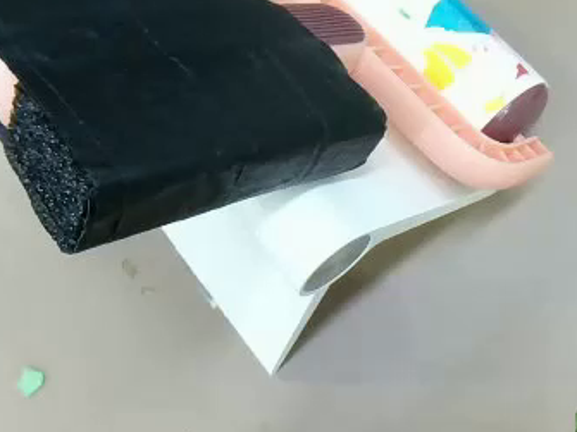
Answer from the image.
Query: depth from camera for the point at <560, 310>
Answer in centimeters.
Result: It's 22.1 cm away.
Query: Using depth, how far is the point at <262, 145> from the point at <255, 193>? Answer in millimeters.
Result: I get 15 mm.
